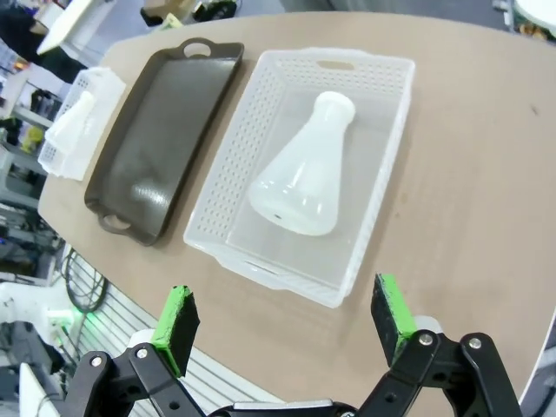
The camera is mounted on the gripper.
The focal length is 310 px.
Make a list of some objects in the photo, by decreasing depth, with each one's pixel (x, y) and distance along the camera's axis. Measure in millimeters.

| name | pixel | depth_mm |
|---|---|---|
| black cable | [100, 281] | 757 |
| white plastic flask | [62, 134] | 665 |
| white plastic basket | [72, 160] | 625 |
| dark brown tray | [142, 165] | 570 |
| white plastic basket | [280, 93] | 458 |
| white plastic flask | [298, 191] | 334 |

